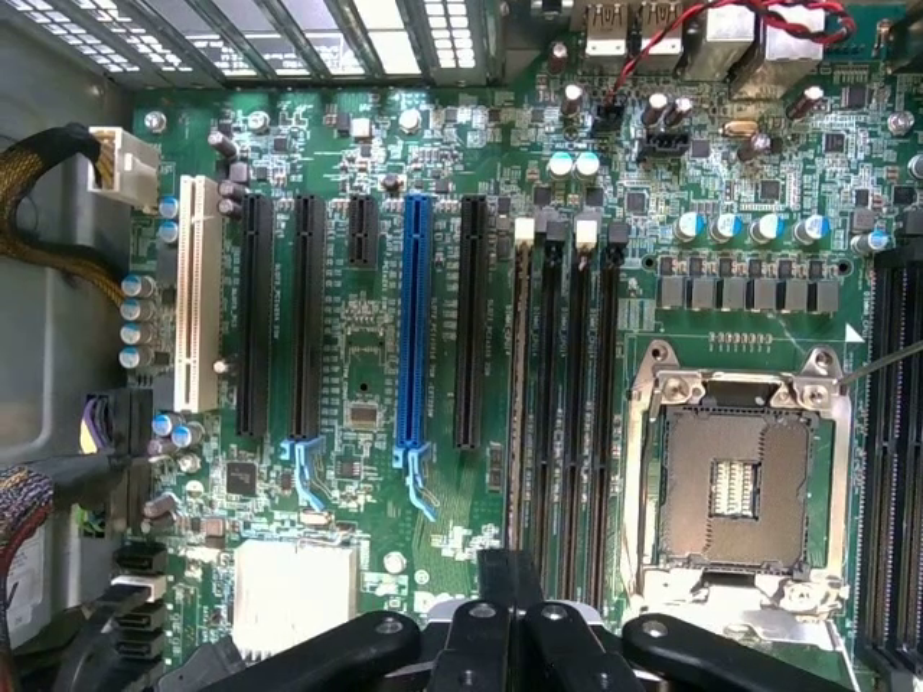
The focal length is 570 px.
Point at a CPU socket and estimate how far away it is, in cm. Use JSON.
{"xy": [736, 482], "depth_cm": 20.1}
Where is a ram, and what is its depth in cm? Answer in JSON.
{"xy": [515, 402], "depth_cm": 20.6}
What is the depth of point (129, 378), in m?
0.220
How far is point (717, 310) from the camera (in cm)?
20.1
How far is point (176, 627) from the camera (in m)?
0.223
